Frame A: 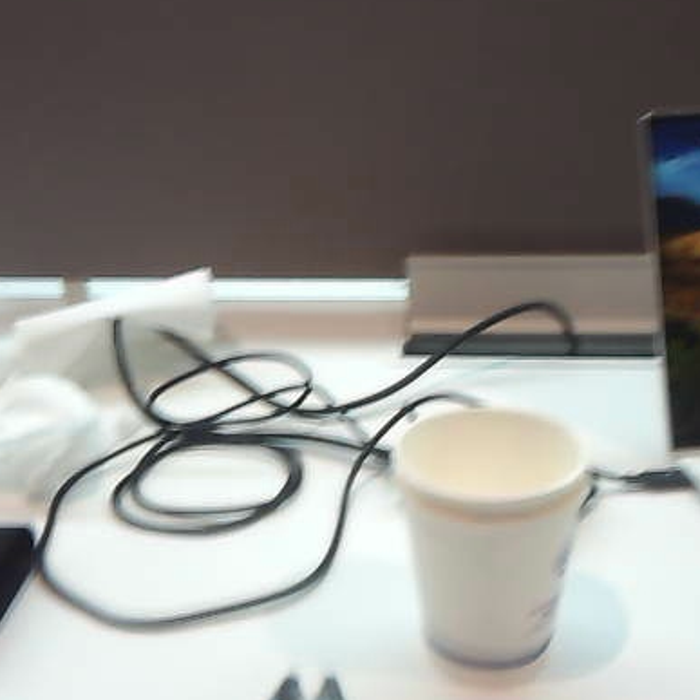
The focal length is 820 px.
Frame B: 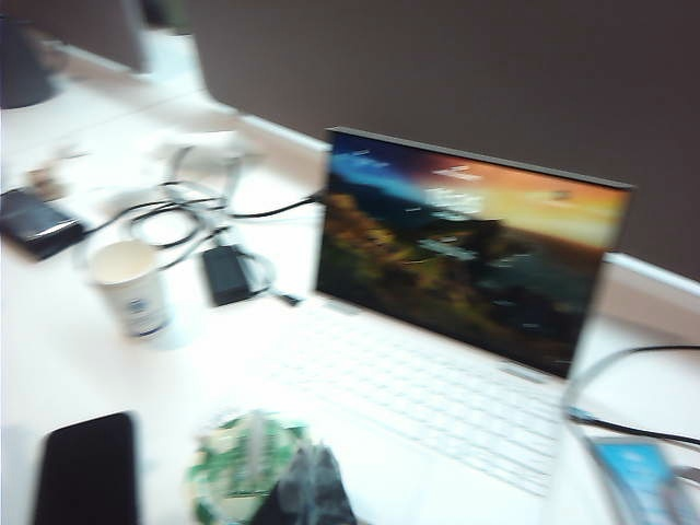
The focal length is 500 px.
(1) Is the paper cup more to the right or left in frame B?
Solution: Left
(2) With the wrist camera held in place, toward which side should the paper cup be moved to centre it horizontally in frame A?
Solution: Left
